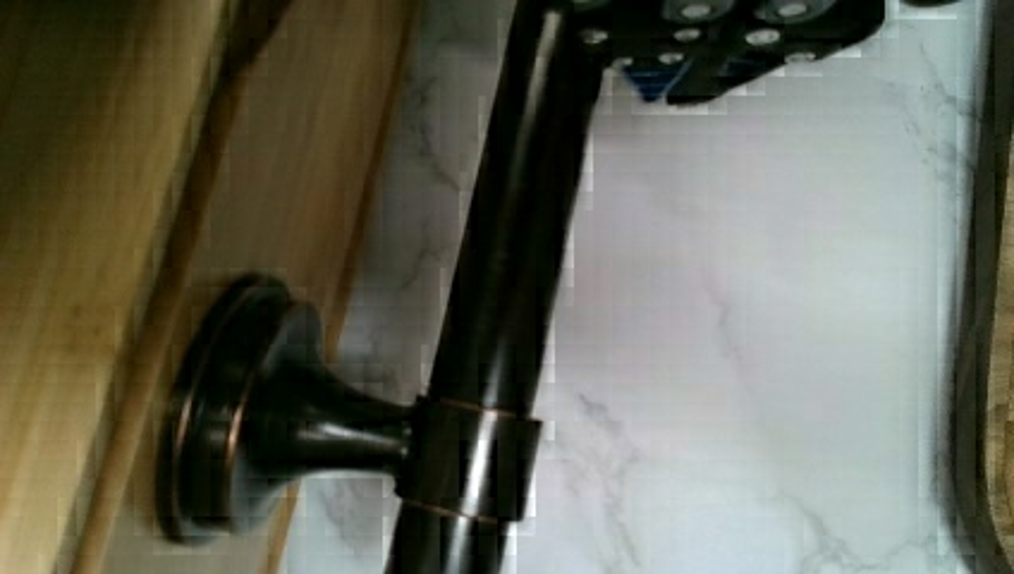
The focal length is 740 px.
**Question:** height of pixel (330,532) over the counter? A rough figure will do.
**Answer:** Relative to the counter, the height of pixel (330,532) is 0 in.

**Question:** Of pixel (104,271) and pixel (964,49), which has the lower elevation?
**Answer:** The one that's lower is pixel (964,49).

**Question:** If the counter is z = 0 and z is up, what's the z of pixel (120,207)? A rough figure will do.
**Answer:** Measured up from the counter, pixel (120,207) is at 5 in.

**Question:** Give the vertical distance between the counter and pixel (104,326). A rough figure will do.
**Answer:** Measured up from the counter, pixel (104,326) is at 5 in.

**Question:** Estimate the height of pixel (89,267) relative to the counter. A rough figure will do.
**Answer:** Pixel (89,267) is 5 in above the counter.

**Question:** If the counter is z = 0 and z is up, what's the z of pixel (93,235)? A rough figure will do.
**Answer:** Relative to the counter, the height of pixel (93,235) is 5 in.

